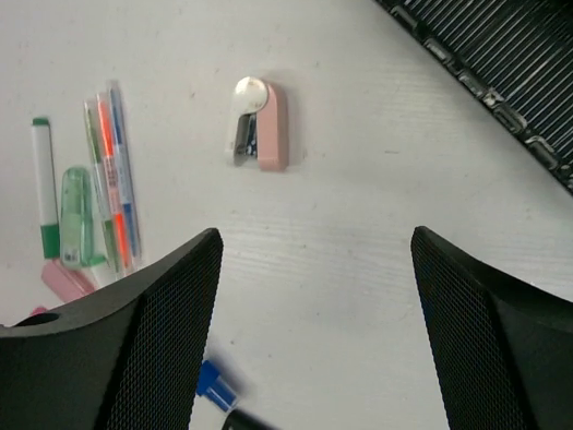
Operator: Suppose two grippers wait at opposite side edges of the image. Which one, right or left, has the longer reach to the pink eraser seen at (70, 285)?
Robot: right
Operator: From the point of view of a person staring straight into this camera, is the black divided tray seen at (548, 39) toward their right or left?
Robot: left
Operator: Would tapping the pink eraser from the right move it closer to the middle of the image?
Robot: no
